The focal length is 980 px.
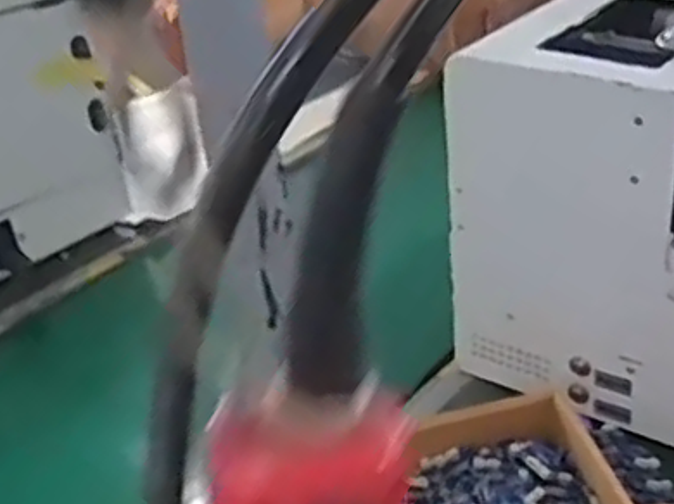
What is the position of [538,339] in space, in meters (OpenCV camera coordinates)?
(0.152, 0.066, 0.728)

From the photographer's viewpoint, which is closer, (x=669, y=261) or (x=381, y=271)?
(x=669, y=261)

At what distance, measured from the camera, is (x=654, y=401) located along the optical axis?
26.98 inches

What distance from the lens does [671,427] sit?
688mm

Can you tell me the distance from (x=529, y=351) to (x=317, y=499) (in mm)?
572

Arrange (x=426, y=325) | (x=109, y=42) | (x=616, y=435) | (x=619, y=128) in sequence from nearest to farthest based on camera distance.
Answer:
(x=619, y=128) → (x=616, y=435) → (x=426, y=325) → (x=109, y=42)

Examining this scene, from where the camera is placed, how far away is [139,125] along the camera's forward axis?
1050 millimetres

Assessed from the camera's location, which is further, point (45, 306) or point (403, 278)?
point (45, 306)

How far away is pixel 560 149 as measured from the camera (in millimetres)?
640

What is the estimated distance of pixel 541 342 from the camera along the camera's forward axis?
0.727 metres

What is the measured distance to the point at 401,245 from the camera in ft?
2.420

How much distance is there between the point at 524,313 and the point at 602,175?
0.455ft

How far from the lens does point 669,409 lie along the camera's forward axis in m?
0.681

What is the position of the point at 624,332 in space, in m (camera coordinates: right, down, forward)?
(0.203, 0.056, 0.676)

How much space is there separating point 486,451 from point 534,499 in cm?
5.7

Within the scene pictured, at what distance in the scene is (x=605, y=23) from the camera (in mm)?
725

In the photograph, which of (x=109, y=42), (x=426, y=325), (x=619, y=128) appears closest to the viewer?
(x=619, y=128)

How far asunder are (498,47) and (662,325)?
8.62 inches

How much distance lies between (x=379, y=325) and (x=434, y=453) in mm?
130

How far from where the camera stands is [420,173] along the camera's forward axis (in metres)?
0.712

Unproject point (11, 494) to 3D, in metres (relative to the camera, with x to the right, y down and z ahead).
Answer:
(-0.326, 0.245, 1.013)

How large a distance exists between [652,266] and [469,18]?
839 millimetres

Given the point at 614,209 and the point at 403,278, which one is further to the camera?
the point at 403,278
